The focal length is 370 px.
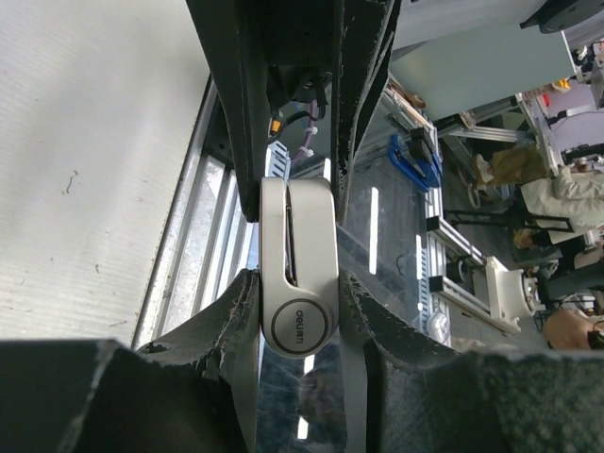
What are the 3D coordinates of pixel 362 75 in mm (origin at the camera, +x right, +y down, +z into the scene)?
(19, -49, 117)

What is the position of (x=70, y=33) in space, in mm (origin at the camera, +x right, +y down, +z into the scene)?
(-188, -159, 296)

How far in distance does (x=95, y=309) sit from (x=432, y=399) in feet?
0.924

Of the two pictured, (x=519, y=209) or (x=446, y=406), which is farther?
(x=519, y=209)

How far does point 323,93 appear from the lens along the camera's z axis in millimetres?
357

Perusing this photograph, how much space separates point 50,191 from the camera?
261 mm

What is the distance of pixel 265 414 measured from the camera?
357 mm

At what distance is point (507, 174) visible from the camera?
2988 mm

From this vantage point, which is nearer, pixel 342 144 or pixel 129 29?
pixel 342 144

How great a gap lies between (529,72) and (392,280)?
0.516 m

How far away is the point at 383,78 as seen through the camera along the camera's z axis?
163 millimetres

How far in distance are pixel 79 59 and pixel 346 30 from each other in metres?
0.280

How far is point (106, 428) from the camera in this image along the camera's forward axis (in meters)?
0.032

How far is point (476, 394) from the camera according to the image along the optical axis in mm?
31

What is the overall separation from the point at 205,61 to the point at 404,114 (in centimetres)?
49.1

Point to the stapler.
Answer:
[298, 283]

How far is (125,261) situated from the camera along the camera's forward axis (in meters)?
0.288

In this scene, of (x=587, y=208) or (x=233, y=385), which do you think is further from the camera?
(x=587, y=208)
